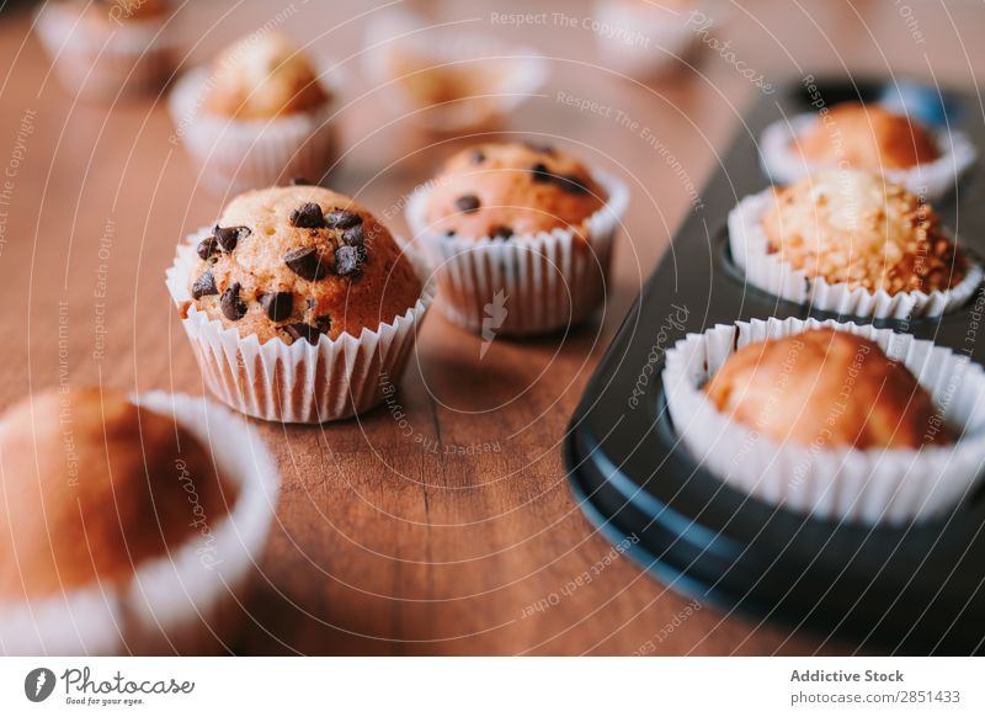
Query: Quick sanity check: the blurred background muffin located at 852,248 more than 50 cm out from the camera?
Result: No
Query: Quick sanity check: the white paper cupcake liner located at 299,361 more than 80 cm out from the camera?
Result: No
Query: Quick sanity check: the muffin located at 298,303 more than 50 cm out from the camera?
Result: No
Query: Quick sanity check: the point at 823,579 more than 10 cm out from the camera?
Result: Yes
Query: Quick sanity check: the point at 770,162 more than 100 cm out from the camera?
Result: No
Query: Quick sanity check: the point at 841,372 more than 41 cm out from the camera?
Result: No
